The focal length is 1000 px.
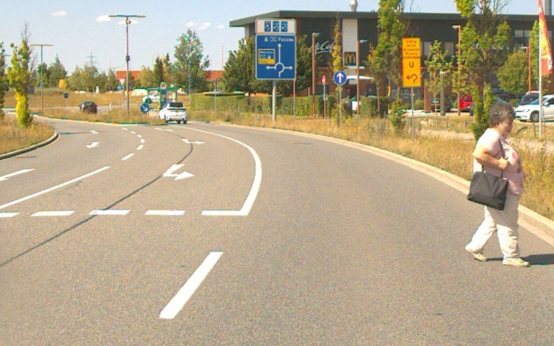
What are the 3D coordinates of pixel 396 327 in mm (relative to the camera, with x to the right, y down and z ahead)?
(799, 985, 6772)

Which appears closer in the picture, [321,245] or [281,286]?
[281,286]

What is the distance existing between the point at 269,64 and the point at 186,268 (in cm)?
5178

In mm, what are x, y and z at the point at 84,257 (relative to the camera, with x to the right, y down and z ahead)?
(-1857, 772, 9758)

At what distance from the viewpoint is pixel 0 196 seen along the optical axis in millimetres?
16701

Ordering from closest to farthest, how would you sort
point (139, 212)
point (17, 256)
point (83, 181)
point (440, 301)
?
point (440, 301) < point (17, 256) < point (139, 212) < point (83, 181)

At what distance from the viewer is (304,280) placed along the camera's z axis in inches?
337

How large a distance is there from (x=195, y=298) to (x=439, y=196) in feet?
29.3

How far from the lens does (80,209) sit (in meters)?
13.9

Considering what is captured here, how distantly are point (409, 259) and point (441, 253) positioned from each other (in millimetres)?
525

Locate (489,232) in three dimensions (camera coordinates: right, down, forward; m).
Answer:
(2.06, 0.55, 9.68)

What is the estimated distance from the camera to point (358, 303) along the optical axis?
7.64 metres

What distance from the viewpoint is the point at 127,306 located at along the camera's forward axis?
24.8ft

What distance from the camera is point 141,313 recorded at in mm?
7332

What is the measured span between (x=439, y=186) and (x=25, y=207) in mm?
7397

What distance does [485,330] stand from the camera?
6.77 metres

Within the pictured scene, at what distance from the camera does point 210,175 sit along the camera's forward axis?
65.1 ft

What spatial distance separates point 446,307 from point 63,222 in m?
6.40

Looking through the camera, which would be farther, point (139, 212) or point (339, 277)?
point (139, 212)

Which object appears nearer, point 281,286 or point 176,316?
point 176,316

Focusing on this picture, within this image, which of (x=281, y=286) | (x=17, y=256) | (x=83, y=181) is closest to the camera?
(x=281, y=286)

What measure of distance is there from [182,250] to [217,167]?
1249 cm

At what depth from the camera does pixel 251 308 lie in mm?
7459
